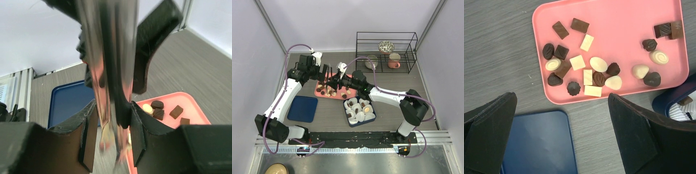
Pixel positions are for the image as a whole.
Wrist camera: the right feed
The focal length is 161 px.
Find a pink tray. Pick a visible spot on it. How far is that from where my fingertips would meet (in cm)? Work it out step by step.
Where the fingertips would meet: pixel (561, 96), depth ≈ 14.9 cm
Pink tray: pixel (618, 22), depth ≈ 34.2 cm
Ahead = object depth - fingertip depth = 34.2 - 14.9 = 19.3 cm
Right of the fingertips ≈ 11.7 cm
Down from the fingertips ≈ -13.3 cm
Straight-line distance = √(ahead² + right² + down²) = √(19.3² + 11.7² + (-13.3)²) = 26.2 cm
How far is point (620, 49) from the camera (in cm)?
34.5
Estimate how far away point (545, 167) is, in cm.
38.0
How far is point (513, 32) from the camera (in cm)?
36.2
